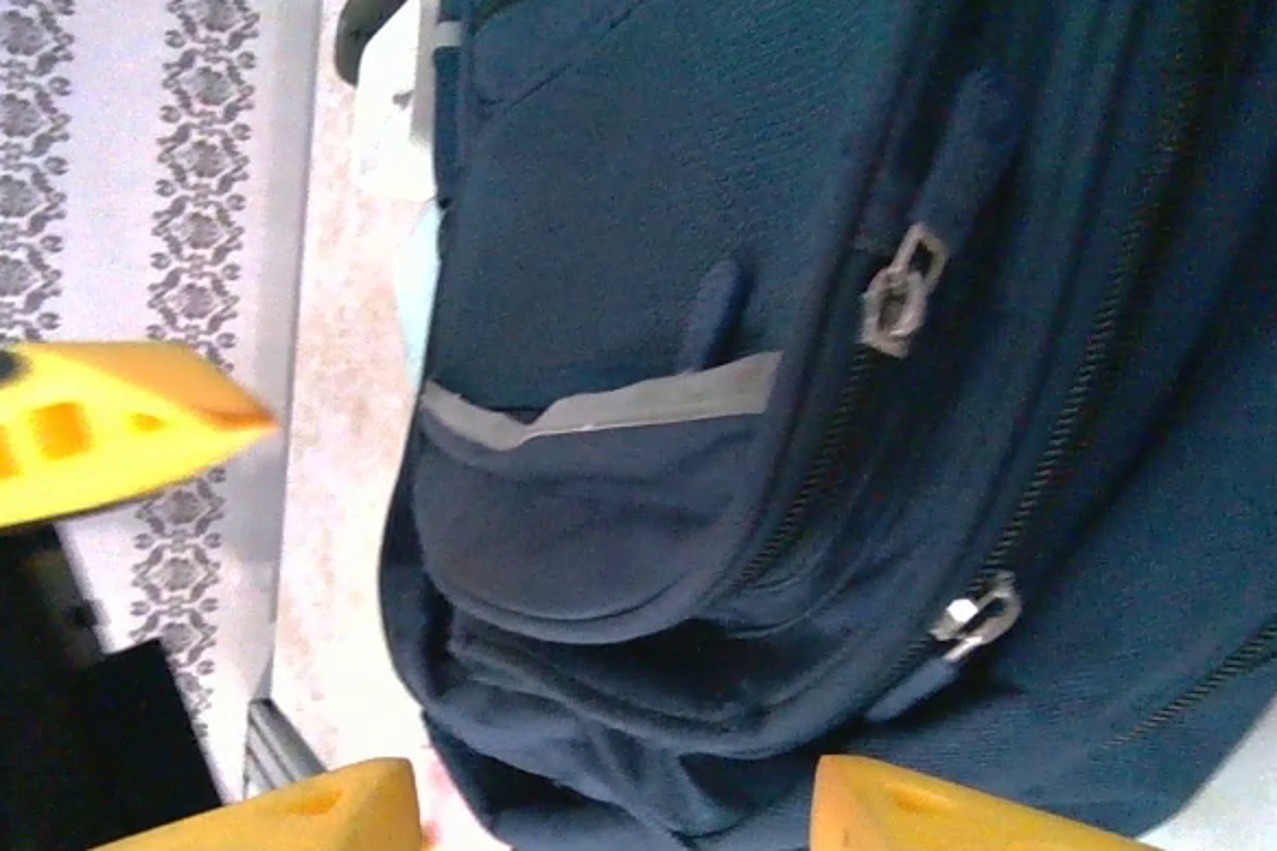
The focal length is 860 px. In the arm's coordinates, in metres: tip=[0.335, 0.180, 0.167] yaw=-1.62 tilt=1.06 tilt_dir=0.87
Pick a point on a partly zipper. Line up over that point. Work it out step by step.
Partly zipper: at (928, 672)
Going straight down, the gripper lands at: (1036, 715)
Gap right in the image ≈ -0.010 m
Gap up in the image ≈ 0.007 m
Image right, in the arm's axes = (cos(yaw), sin(yaw)) = (cos(-1.62), sin(-1.62)) = (-0.049, -0.999)
Image up, in the arm's axes = (-sin(yaw), cos(yaw)) = (0.999, -0.049)
Move = gap right × image right + gap up × image up = -0.010 × (-0.049, -0.999) + 0.007 × (0.999, -0.049) = (0.007, 0.010) m
Target = tip + move = (0.335, 0.180) + (0.007, 0.010) = (0.342, 0.190) m
Distance to move = √(0.007² + 0.010²) = 0.012 m
Already lined up (within 0.02 m)? 0.012 < 0.02, so yes
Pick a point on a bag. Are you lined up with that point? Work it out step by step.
Bag: at (864, 410)
Going straight down, the gripper lands at: (1036, 715)
Gap right in the image ≈ -0.006 m
Gap up in the image ≈ 0.049 m
Image right, in the arm's axes = (cos(yaw), sin(yaw)) = (cos(-1.62), sin(-1.62)) = (-0.049, -0.999)
Image up, in the arm's axes = (-sin(yaw), cos(yaw)) = (0.999, -0.049)
Move = gap right × image right + gap up × image up = -0.006 × (-0.049, -0.999) + 0.049 × (0.999, -0.049) = (0.049, 0.004) m
Target = tip + move = (0.335, 0.180) + (0.049, 0.004) = (0.384, 0.184) m
Distance to move = √(0.049² + 0.004²) = 0.049 m
Lined up (within 0.02 m)? 0.049 ≥ 0.02, so no
